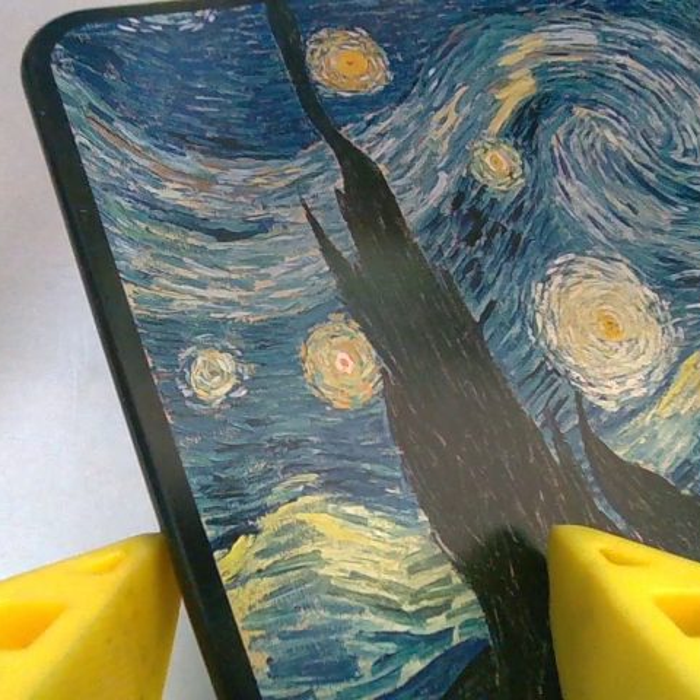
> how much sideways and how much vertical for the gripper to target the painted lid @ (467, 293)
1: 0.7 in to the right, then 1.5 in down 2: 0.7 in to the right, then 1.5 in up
2
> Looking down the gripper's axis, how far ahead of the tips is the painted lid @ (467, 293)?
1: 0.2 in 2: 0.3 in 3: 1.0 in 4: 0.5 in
3
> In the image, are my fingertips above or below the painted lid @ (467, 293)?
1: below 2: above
1
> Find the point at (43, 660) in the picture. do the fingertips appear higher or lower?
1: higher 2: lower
1
